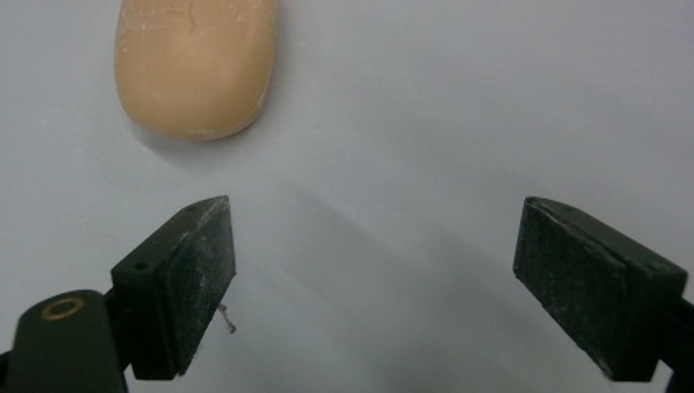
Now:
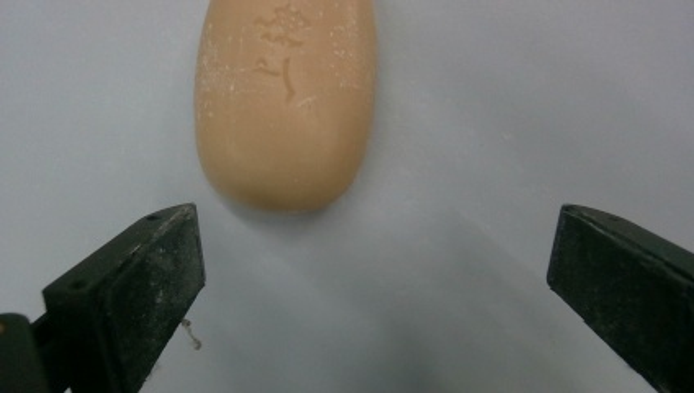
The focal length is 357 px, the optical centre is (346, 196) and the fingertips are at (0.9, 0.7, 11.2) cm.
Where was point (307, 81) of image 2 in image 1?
[208, 17]
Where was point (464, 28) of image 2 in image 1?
out of view
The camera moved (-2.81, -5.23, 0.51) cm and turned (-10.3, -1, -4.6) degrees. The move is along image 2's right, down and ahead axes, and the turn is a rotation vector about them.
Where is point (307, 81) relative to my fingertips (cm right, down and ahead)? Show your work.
Match in image 1: (208, 17)
Lens distortion: small
With the camera's turn undone = (208, 17) rotated by (10.3, 1, 4.6) degrees = (218, -83)
Disparity in y = -83 - 81 = -164 px
Pixels from centre = -83 - 196 = -279 px
Depth = (focal length * move down - pixels from centre * move ahead) / disparity = (357 * (-5.23) - (-279) * 0.51) / (-164) = (-1867.11 - (-142.29)) / (-164) = -1724.82 / (-164) = 10.5 cm
Right of the camera = (x - centre x) * depth / focal length = (307 - 346) * 10.5 / 357 = -1.1 cm
Down from the camera = (y - centre y) * depth / focal length = (81 - 196) * 10.5 / 357 = -3.4 cm
From the fingertips = (right, down, depth) - fingertips = (-1.1, -3.4, 10.5) - (0.9, 0.7, 11.2) = (-2.0, -4.1, -0.7) cm
Is that point where the fingertips would close? no
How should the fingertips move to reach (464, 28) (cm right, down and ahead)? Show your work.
Match in image 1: out of view, so can't triangulate
Estimated depth ≈ 13.1 cm
Right of the camera = (x - centre x) * depth / focal length = (464 - 346) * 13.1 / 357 = 4.3 cm
Down from the camera = (y - centre y) * depth / focal length = (28 - 196) * 13.1 / 357 = -6.2 cm
From the fingertips = (right, down, depth) - fingertips = (4.3, -6.2, 13.1) - (0.9, 0.7, 11.2) = (3.4, -6.9, 1.9) cm
Is that point where the fingertips would close? no
